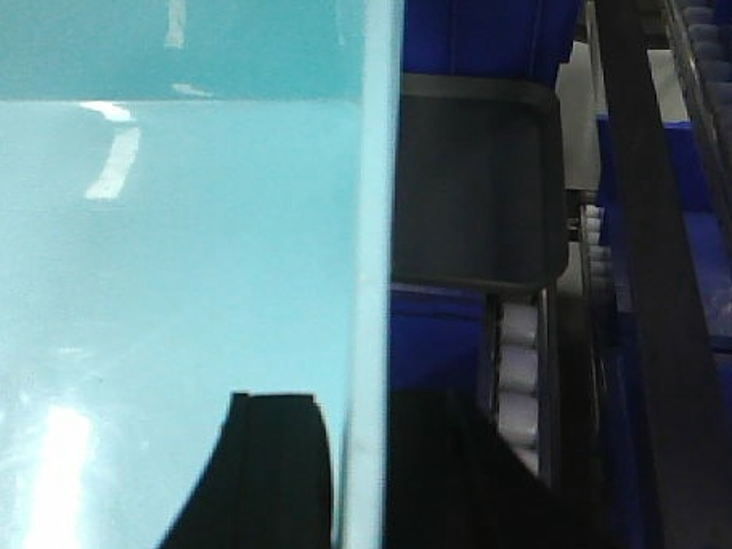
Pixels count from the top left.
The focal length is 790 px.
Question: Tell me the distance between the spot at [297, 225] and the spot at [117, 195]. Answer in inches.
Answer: 1.9in

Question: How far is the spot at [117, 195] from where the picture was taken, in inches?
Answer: 8.2in

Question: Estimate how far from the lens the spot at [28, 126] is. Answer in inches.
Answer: 8.5in

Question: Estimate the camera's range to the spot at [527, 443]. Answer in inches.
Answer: 21.7in

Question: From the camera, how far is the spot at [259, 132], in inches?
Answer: 8.6in

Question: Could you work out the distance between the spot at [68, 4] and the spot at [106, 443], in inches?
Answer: 4.5in

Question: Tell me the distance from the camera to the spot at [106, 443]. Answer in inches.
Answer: 7.7in

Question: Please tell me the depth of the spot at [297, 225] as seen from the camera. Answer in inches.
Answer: 8.5in

